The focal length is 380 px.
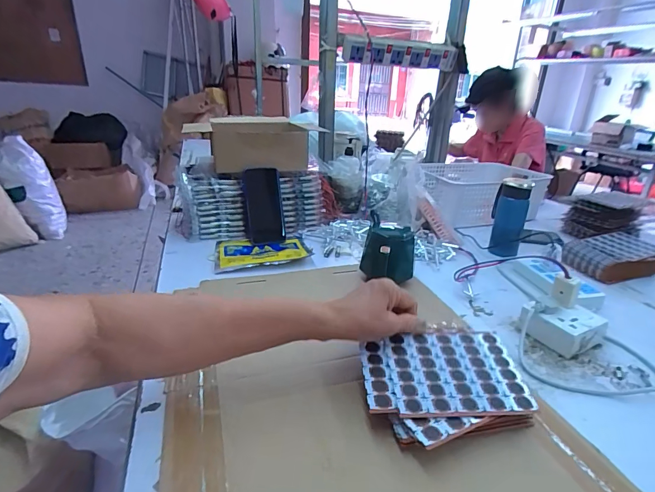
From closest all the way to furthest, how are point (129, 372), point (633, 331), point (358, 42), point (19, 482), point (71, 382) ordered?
point (71, 382) < point (129, 372) < point (633, 331) < point (19, 482) < point (358, 42)

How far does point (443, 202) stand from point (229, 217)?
0.549 m

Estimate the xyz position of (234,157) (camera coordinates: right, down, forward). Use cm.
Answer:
(-19.8, -19.2, 82.6)

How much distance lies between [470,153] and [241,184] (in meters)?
1.441

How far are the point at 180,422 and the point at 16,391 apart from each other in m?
0.153

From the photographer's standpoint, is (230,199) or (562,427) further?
(230,199)

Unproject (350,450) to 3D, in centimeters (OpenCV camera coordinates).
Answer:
(2.4, 20.1, 36.8)

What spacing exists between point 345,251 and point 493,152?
1327 millimetres

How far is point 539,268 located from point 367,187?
530 mm

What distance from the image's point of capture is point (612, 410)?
422 millimetres

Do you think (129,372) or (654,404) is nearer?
(129,372)

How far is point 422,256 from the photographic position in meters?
0.807

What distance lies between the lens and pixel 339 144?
48.58 inches

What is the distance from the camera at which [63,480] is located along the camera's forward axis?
835 mm

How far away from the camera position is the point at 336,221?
0.909m

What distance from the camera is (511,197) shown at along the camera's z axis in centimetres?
79.7

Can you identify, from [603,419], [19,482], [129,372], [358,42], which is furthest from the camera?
[358,42]

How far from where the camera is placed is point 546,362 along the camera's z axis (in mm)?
502

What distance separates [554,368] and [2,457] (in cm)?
98.1

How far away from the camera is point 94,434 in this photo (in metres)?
0.774

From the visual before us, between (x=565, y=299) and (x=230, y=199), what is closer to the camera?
(x=565, y=299)

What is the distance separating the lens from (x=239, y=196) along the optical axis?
2.782 feet

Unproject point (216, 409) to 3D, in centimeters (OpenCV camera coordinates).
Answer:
(-11.8, 17.5, 41.2)
